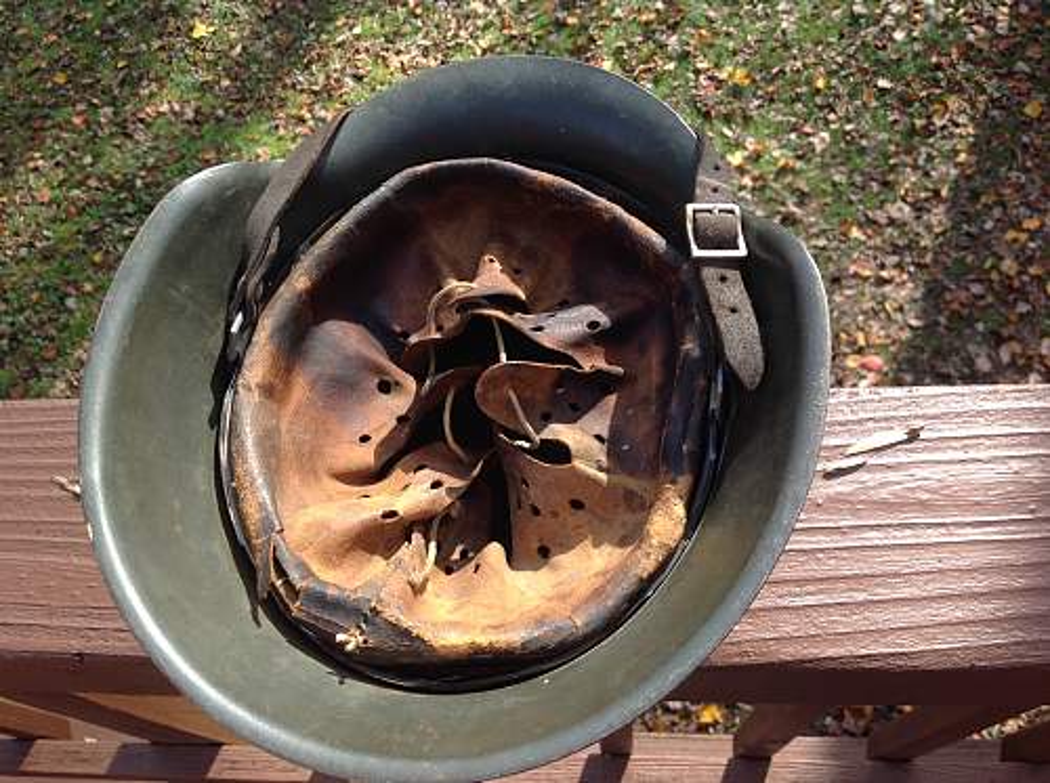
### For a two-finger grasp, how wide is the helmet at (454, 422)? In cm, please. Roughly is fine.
22

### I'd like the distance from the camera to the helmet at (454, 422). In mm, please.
576

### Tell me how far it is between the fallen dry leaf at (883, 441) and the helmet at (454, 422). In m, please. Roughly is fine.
0.15

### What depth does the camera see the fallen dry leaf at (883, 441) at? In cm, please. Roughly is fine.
56

